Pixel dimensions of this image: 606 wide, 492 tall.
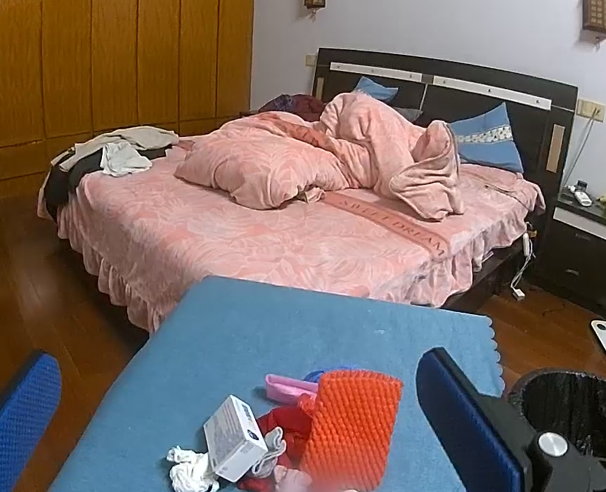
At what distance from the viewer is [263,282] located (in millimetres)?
960

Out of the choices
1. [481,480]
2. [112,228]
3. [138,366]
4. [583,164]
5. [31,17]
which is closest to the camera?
[481,480]

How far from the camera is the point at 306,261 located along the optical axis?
3.546 ft

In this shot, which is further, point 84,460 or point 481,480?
point 84,460

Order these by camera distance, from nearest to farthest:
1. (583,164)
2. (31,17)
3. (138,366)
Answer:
(138,366) < (583,164) < (31,17)

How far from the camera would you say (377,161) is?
5.165 feet

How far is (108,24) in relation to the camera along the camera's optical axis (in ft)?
8.78

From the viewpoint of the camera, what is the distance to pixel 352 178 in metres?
1.65

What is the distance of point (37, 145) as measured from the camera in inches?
103.58

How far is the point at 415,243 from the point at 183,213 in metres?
0.72

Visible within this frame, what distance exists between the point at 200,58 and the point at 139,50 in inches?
22.68

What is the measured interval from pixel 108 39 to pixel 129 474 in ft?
10.41

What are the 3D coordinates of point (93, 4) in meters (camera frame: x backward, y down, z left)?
(-2.521, -1.781, 1.474)

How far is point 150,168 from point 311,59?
6.795 feet

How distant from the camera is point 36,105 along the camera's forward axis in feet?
8.25

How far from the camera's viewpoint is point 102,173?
1.63 metres

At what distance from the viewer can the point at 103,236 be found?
142.2 centimetres

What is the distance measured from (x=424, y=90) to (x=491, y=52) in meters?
0.52

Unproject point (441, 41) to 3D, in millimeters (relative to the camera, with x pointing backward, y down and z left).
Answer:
(-2473, -1294, -937)

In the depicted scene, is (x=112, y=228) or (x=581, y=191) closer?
(x=112, y=228)

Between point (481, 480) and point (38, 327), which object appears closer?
point (481, 480)

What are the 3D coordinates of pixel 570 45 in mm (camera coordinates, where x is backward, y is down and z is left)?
(-1894, -1086, -1552)

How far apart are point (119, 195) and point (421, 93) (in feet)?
6.61
